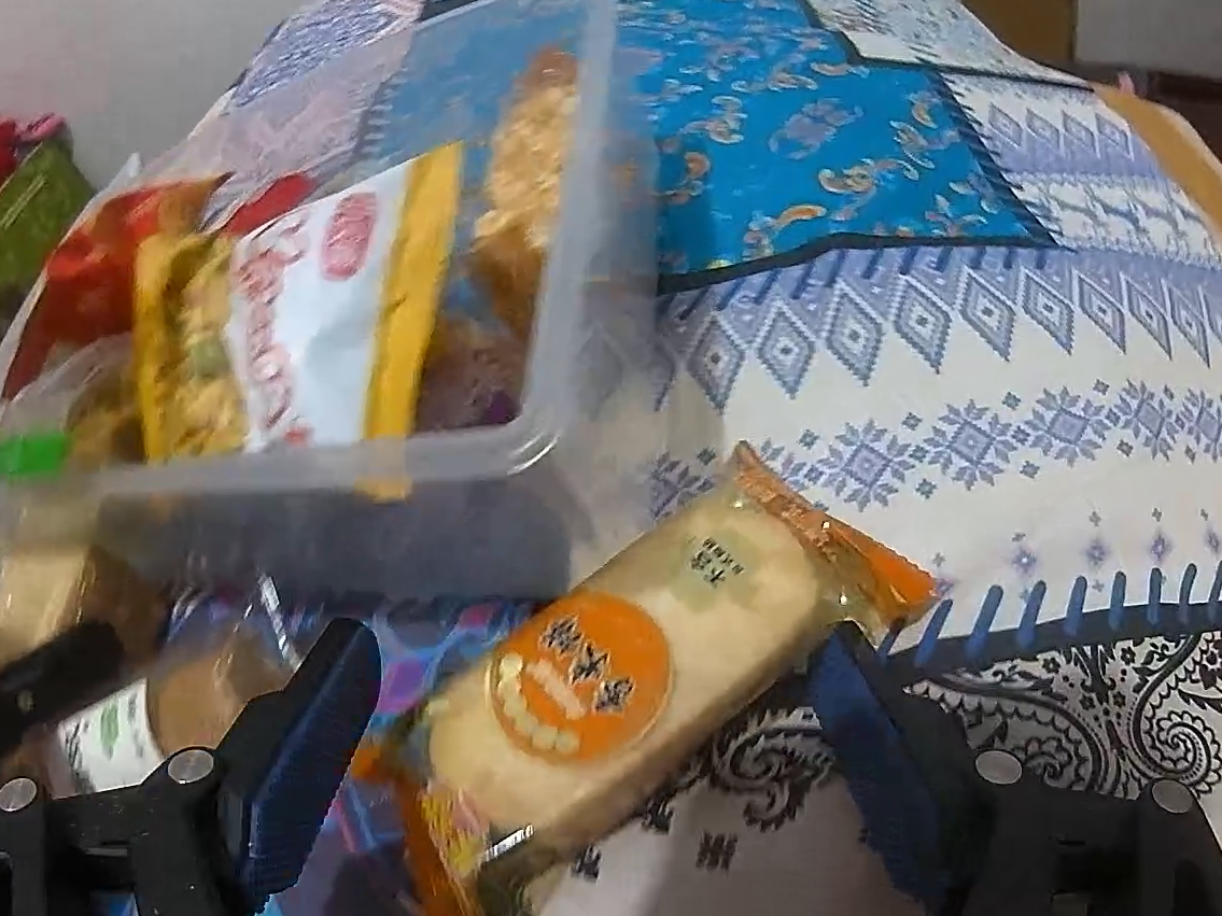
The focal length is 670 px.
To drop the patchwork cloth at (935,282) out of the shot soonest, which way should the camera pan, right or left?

left

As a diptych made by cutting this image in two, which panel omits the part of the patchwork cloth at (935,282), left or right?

left

